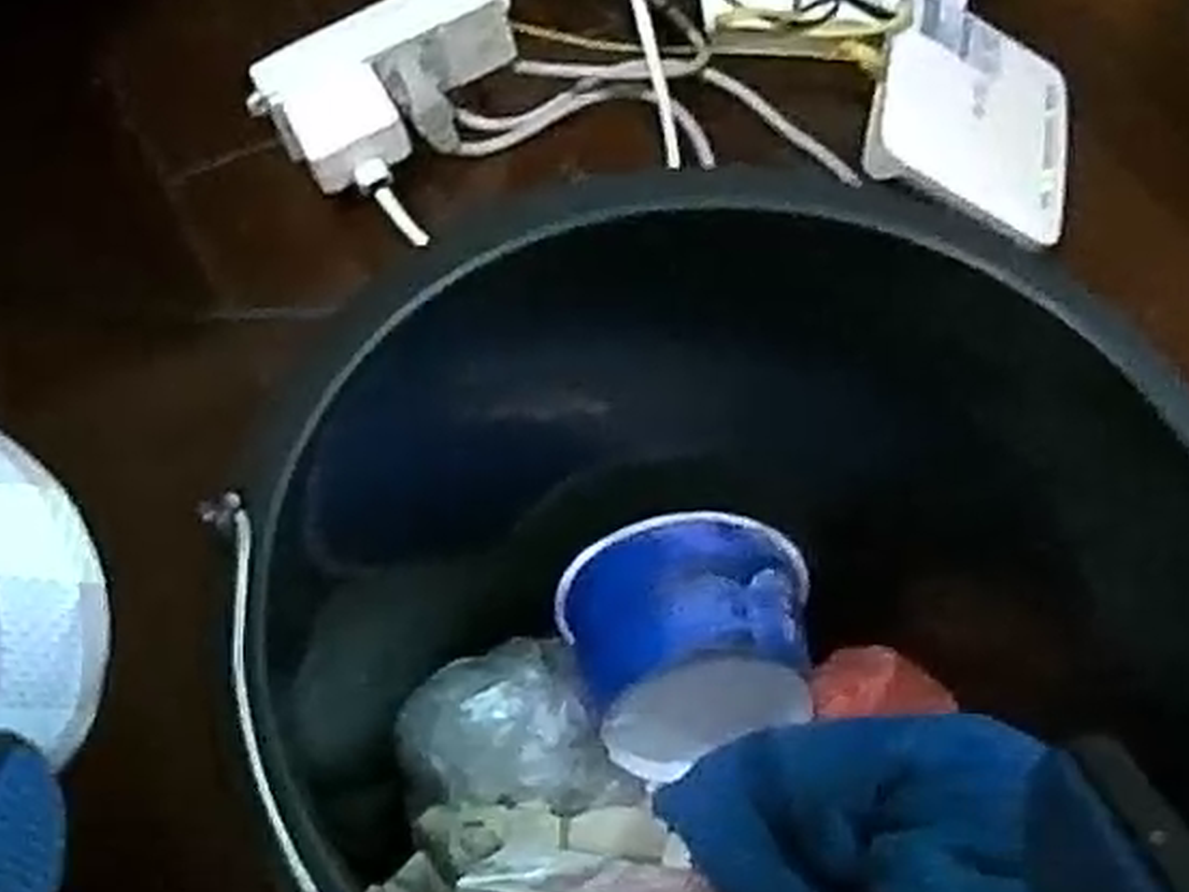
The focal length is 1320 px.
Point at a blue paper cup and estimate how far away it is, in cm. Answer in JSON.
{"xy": [676, 617], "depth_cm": 39.7}
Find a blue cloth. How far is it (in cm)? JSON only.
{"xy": [880, 841], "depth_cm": 30.7}
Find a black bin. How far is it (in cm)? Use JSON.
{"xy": [998, 482], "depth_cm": 36.6}
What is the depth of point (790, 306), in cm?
35.6
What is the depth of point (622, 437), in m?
0.398
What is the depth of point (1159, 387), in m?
0.302
